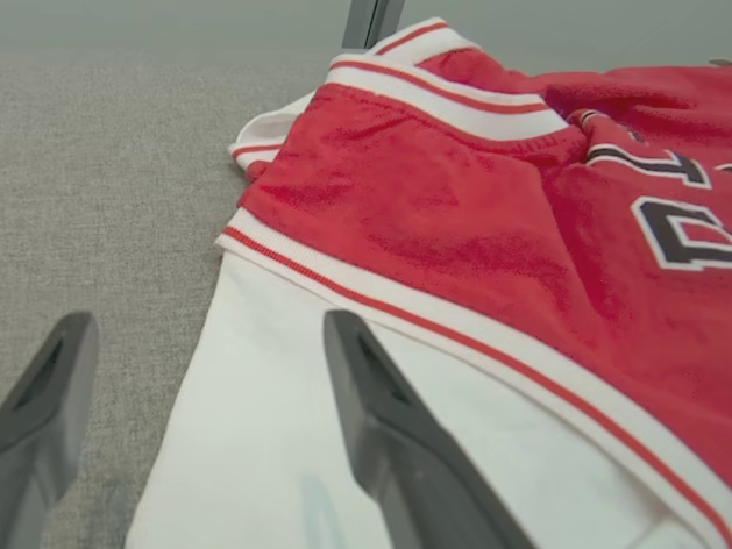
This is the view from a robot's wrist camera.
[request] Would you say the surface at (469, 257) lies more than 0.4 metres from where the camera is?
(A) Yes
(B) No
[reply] B
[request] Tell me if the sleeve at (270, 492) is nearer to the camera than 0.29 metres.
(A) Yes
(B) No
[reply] A
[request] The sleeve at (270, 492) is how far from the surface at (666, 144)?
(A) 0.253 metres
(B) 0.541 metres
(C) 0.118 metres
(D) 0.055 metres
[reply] A
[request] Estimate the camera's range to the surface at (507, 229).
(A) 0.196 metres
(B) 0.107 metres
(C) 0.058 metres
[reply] A
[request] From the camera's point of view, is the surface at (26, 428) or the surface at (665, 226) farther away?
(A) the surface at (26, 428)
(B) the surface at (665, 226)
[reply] B
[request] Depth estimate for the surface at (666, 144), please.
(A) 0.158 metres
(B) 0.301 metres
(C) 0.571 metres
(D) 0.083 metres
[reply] B
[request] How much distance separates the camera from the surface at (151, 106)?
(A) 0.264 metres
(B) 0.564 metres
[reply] A
